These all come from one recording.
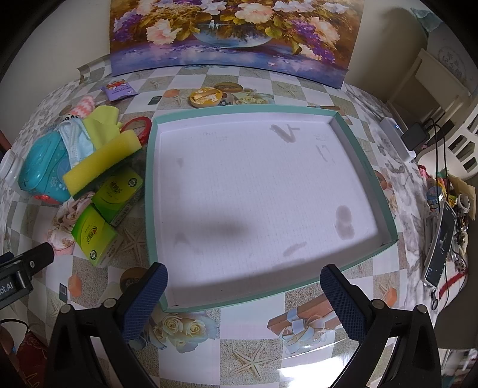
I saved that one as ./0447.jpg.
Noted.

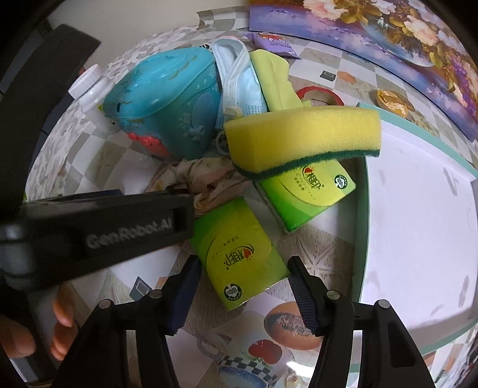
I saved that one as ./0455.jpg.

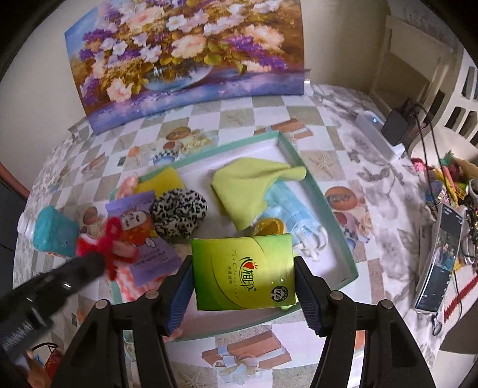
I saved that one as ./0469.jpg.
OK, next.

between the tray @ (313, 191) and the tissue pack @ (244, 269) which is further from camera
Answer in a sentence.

Depth comparison of the tray @ (313, 191) and the tissue pack @ (244, 269): the farther is the tray.

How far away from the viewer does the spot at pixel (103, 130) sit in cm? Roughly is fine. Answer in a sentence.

The distance between the camera and the spot at pixel (103, 130) comes out to 38 centimeters.

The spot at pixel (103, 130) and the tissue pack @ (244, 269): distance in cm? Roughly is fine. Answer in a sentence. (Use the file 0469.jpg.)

The 3D distance between the spot at pixel (103, 130) and the tissue pack @ (244, 269) comes to 56 centimeters.

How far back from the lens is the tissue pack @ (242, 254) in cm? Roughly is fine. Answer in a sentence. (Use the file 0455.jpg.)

In camera coordinates, the tissue pack @ (242, 254) has a depth of 11 centimeters.

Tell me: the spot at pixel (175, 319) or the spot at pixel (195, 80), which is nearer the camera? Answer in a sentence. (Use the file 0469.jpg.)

Comparing the spot at pixel (175, 319) and the spot at pixel (195, 80), the smaller distance from the camera belongs to the spot at pixel (175, 319).

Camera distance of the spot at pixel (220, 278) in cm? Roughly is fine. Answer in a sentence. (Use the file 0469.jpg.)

From the lens, the spot at pixel (220, 278) is about 10 centimeters away.

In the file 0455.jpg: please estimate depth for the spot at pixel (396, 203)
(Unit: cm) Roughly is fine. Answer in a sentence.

In camera coordinates, the spot at pixel (396, 203) has a depth of 12 centimeters.

